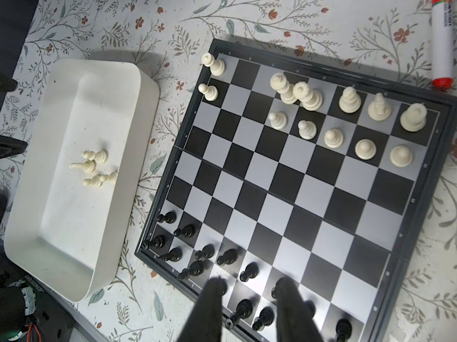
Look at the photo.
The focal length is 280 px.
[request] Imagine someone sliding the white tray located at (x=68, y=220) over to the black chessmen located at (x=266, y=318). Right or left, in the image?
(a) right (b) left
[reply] a
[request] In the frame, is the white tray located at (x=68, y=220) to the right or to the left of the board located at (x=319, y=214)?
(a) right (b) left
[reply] b
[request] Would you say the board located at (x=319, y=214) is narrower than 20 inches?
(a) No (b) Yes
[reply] b
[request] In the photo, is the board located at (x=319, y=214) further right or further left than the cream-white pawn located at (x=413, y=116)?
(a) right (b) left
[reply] b
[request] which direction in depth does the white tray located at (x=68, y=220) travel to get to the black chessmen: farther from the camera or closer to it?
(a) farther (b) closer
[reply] b
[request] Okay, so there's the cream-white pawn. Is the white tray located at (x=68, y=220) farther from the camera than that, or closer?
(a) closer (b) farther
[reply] b
